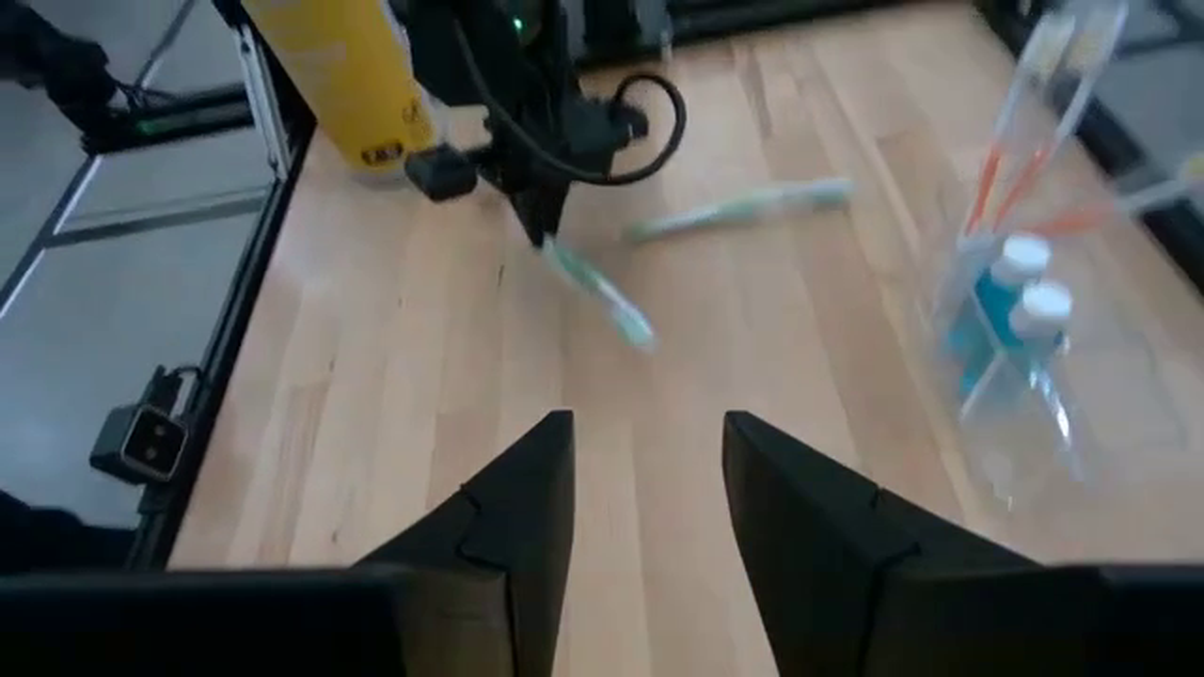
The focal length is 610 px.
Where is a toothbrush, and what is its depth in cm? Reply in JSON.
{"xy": [817, 194], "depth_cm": 50.0}
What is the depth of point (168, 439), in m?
0.442
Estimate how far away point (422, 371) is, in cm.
47.2
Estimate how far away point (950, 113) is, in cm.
53.0
